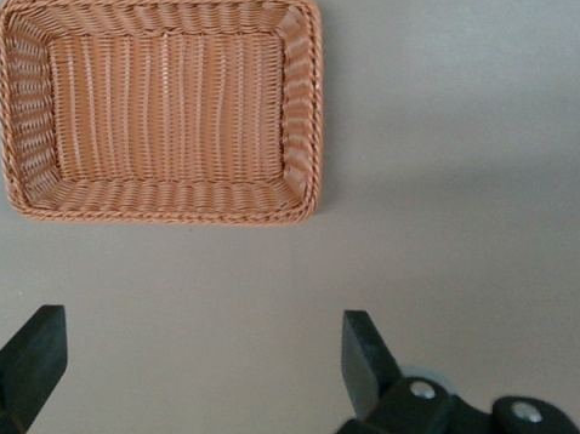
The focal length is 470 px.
Q1. Where's the brown basket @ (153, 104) relative to you, gripper frame, all three ways? Reply in plain English.
A1. My fingers reach the brown basket once I move 8.5 centimetres to the left, 9.0 centimetres up and 39.6 centimetres forward.

